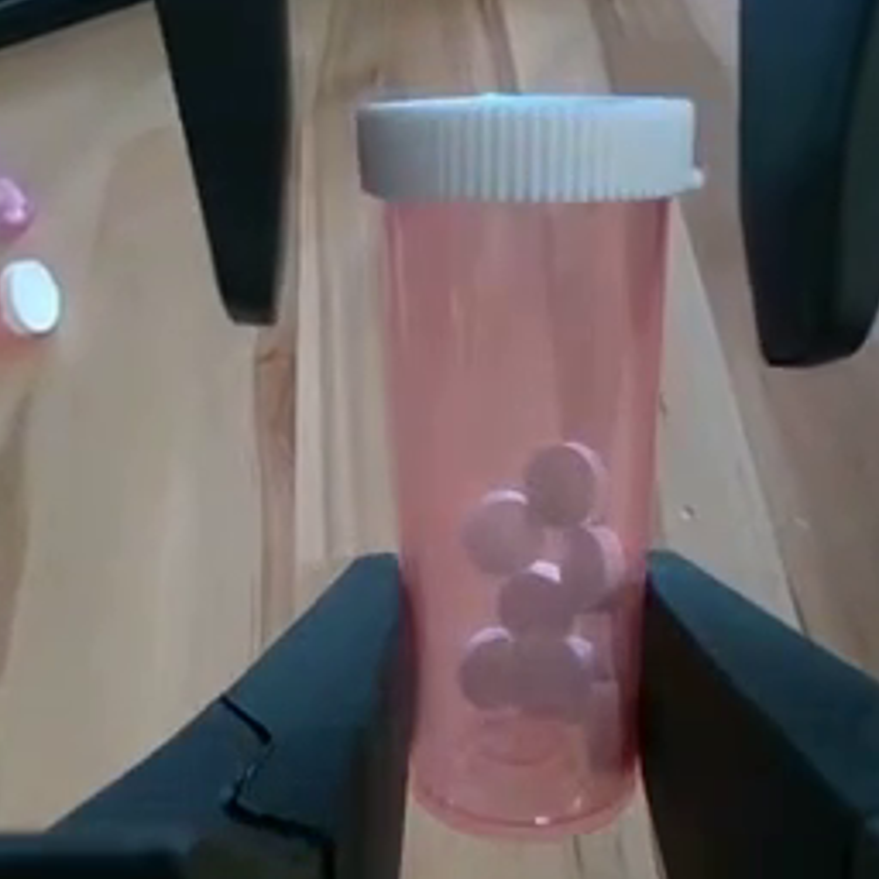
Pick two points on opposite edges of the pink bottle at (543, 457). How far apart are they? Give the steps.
Real size ≈ 6.2 cm
Edge pixels: (523, 98), (564, 832)
Size in pixels = √((564 - 523)² + (832 - 98)²) = 735 px
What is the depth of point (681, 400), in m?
0.315
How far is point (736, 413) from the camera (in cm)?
30.7
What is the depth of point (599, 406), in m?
0.091
